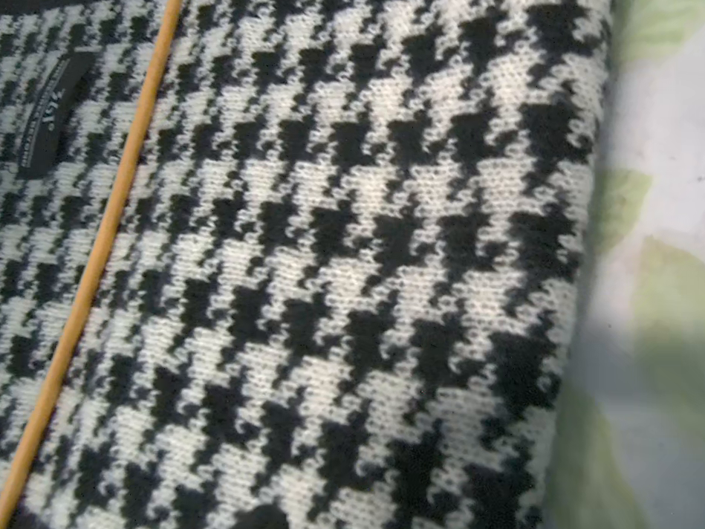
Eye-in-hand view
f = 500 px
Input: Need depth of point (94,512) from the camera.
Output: 18.0cm
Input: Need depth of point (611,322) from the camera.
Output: 11.8cm
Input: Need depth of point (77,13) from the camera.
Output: 27.7cm
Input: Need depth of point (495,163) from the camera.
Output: 12.3cm
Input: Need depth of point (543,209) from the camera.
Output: 11.4cm
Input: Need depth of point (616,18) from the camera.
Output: 13.6cm
